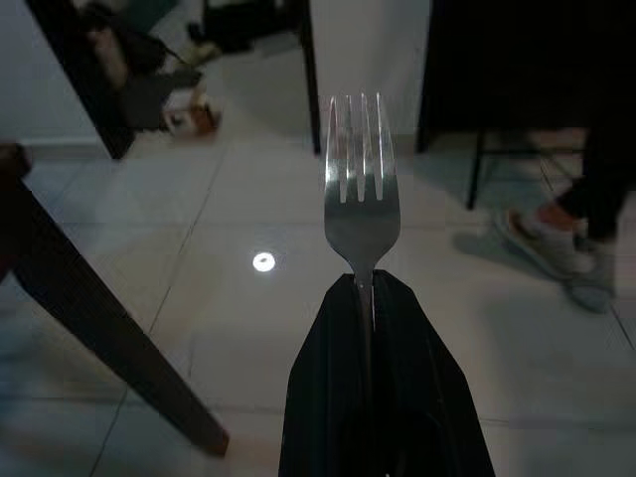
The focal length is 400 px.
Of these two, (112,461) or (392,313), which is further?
(112,461)

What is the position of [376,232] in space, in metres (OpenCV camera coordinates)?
(0.017, -0.002, 0.118)

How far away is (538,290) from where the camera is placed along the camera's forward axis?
975 mm

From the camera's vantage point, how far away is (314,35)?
3.974 feet

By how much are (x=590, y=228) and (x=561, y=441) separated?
46.0 centimetres

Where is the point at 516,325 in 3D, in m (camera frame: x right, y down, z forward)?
(0.453, 0.195, 0.929)

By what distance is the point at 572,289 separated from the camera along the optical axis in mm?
932

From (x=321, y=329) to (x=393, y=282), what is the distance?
2.4 cm

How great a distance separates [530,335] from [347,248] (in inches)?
37.37

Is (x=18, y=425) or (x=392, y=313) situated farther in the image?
(x=18, y=425)

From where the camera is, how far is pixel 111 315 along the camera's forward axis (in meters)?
0.47

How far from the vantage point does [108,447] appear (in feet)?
2.88

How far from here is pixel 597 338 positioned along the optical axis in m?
0.90

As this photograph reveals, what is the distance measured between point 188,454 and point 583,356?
859mm

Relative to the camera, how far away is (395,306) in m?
0.09

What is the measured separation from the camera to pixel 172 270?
1.21 m

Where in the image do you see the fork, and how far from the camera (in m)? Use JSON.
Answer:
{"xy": [360, 179], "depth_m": 0.127}

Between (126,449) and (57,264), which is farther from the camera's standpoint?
(126,449)
